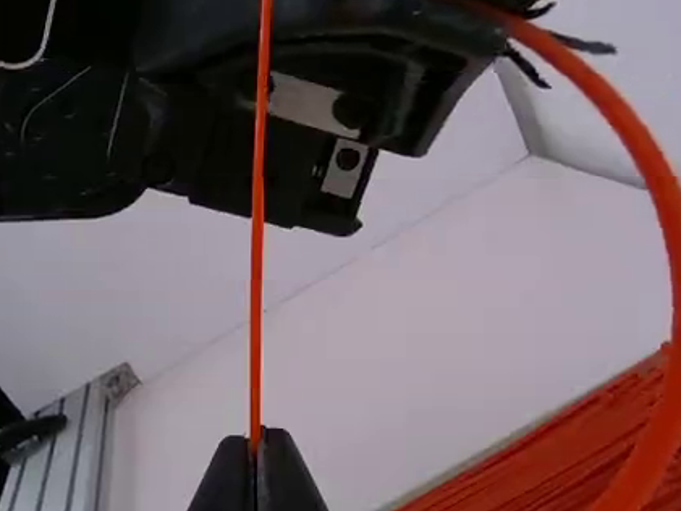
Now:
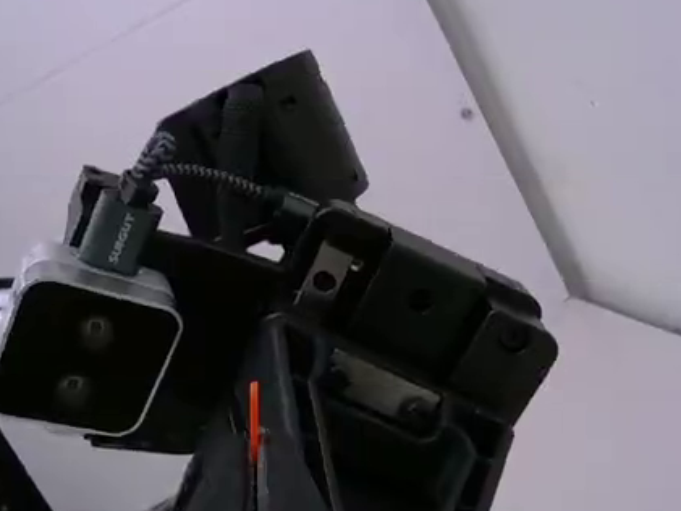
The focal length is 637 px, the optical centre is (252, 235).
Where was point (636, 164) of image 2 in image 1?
[612, 0]
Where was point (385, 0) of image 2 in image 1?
out of view
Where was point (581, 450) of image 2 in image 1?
[534, 302]
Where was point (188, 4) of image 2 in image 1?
out of view
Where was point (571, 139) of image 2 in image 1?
out of view
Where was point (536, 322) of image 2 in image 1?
moved
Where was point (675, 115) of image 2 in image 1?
out of view
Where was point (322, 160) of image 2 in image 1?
moved
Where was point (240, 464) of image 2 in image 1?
on the gripper
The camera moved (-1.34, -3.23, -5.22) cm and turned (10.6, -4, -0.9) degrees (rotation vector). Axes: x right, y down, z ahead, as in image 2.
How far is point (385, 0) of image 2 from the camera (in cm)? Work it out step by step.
Match in image 1: out of view, so can't triangulate
Depth by eye ≈ 82.8 cm
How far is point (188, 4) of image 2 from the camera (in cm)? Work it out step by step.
Match in image 1: out of view, so can't triangulate
Depth by eye ≈ 80.4 cm
